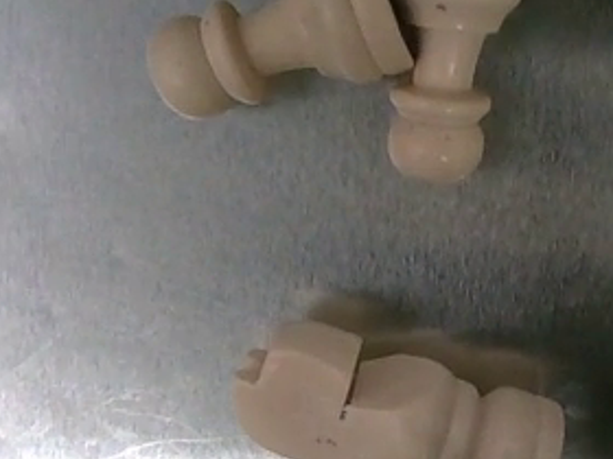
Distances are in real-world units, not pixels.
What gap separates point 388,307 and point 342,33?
3.7cm

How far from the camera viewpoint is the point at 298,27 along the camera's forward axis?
0.094 metres

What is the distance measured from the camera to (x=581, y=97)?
10.5cm

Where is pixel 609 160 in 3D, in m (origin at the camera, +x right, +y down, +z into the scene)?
(0.039, -0.009, 0.106)

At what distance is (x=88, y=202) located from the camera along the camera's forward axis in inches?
4.47

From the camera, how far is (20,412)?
119 millimetres

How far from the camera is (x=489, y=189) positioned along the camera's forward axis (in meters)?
0.107

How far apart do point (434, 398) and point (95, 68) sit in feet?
0.188

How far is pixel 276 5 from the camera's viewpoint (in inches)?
3.76

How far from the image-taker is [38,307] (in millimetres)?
117

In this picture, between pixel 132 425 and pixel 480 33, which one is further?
pixel 132 425

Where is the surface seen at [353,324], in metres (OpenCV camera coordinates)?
(0.006, 0.012, 0.112)

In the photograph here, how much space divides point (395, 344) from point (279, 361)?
0.018 meters

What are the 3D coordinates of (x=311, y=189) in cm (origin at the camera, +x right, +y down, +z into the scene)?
(0.1, -0.5, 11.0)

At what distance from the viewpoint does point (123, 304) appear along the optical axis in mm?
115

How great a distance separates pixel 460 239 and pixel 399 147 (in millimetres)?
17

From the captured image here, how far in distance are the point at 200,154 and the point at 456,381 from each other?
0.042m

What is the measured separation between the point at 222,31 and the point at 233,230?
2.7 cm

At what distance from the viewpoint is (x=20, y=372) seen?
11.8 centimetres
